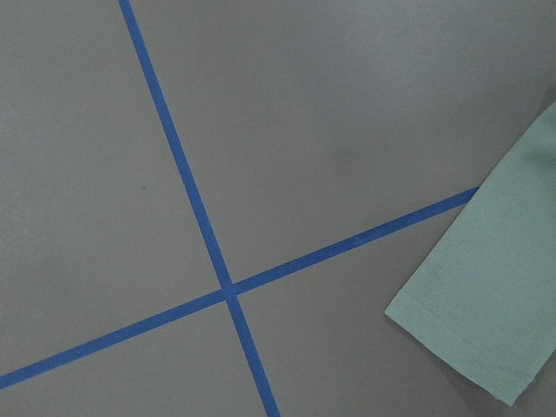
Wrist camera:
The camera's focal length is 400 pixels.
Query: How far is the spot at column 367, row 208 from where the picture was taken? Use centimeters. Just the number.
Result: 35.1
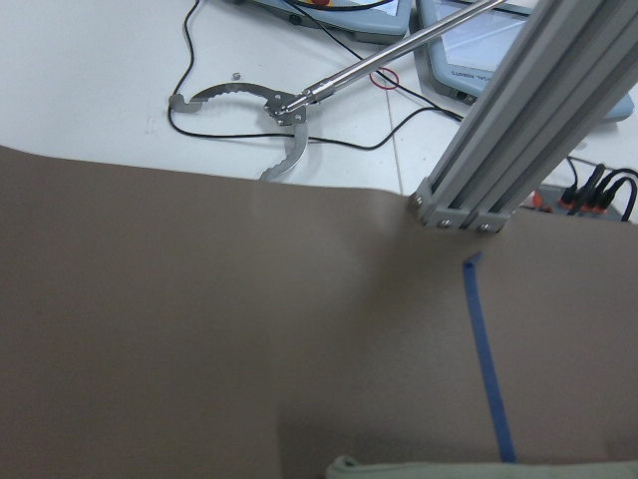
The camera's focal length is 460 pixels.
Query: How far is the spot at column 498, row 39 from where the picture was taken? Use centimeters. Just the number.
Result: 67.3
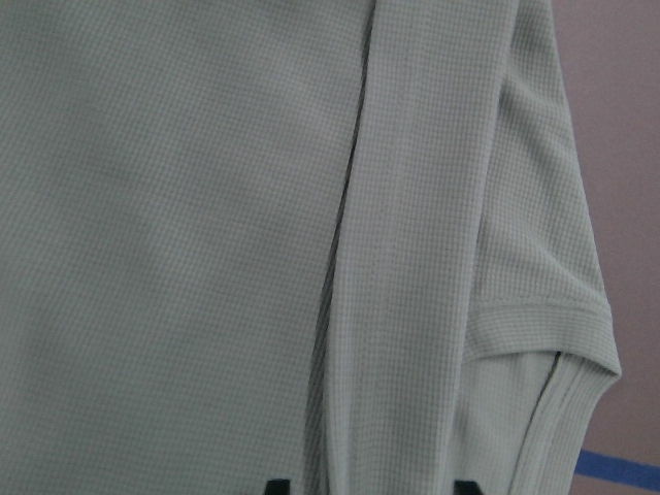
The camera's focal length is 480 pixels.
Query: How far is the spot at column 187, row 189 from where the picture was taken? Use centimeters. Just the number.
Result: 18.0
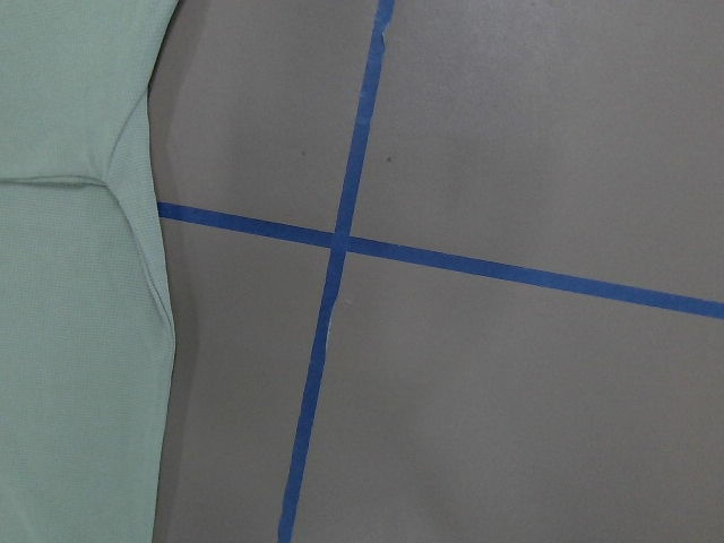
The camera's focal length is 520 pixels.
Query: How far is the spot at column 395, row 267 from where the picture was taken? Use centimeters. Just the number.
Result: 33.4
